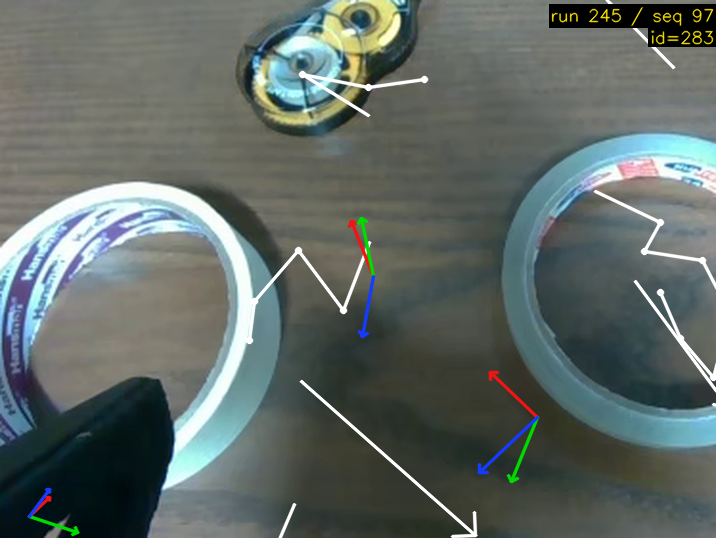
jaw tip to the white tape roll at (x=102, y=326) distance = 15.4 centimeters
